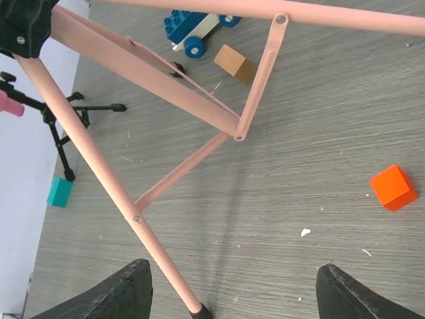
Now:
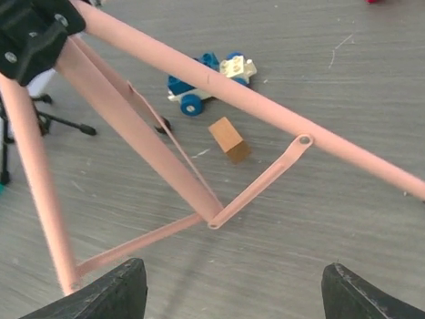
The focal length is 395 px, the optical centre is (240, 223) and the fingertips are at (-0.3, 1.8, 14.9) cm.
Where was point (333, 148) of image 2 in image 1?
[315, 18]
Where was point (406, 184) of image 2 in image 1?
[404, 28]
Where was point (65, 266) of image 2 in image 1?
[126, 207]
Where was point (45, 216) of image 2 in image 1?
[102, 177]
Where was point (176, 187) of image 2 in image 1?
[197, 114]
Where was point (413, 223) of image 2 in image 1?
[422, 70]
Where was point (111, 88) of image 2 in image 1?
[107, 42]
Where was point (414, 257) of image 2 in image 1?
out of view
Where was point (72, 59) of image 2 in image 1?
[62, 24]
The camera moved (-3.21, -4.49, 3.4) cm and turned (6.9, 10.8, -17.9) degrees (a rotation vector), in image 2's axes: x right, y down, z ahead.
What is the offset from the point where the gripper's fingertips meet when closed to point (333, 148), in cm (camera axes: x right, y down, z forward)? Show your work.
Match in image 1: (315, 18)
Lens distortion: small
Without the rotation = (315, 18) rotated by (-6.9, -10.8, 17.9) degrees = (286, 98)
Shift in y = 98 - 148 = -50 px
Pixels from centre = 98 - 223 = -125 px
Depth = (focal length · move down - pixels from centre · move ahead) / shift = (395 · (-4.49) - (-125) · 3.4) / (-50) = (-1773.55 - (-425)) / (-50) = -1348.55 / (-50) = 27.0 cm
Right of the camera = (x - centre x) · depth / focal length = (333 - 240) · 27.0 / 395 = 6.4 cm
Down from the camera = (y - centre y) · depth / focal length = (148 - 223) · 27.0 / 395 = -5.1 cm
From the fingertips = (right, down, depth) - fingertips = (6.4, -5.1, 27.0) - (-0.3, 1.8, 14.9) = (6.7, -6.9, 12.1) cm
Between the fingers? no
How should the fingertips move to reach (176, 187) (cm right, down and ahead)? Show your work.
Match in image 1: (197, 114)
Lens distortion: small
Without the rotation = (197, 114) rotated by (-6.9, -10.8, 17.9) degrees = (152, 141)
Shift in y = 141 - 187 = -46 px
Pixels from centre = 141 - 223 = -82 px
Depth = (focal length · move down - pixels from centre · move ahead) / shift = (395 · (-4.49) - (-82) · 3.4) / (-46) = (-1773.55 - (-278.8)) / (-46) = -1494.75 / (-46) = 32.5 cm
Right of the camera = (x - centre x) · depth / focal length = (176 - 240) · 32.5 / 395 = -5.3 cm
Down from the camera = (y - centre y) · depth / focal length = (187 - 223) · 32.5 / 395 = -3.0 cm
From the fingertips = (right, down, depth) - fingertips = (-5.3, -3.0, 32.5) - (-0.3, 1.8, 14.9) = (-5.0, -4.8, 17.6) cm
Between the fingers? no
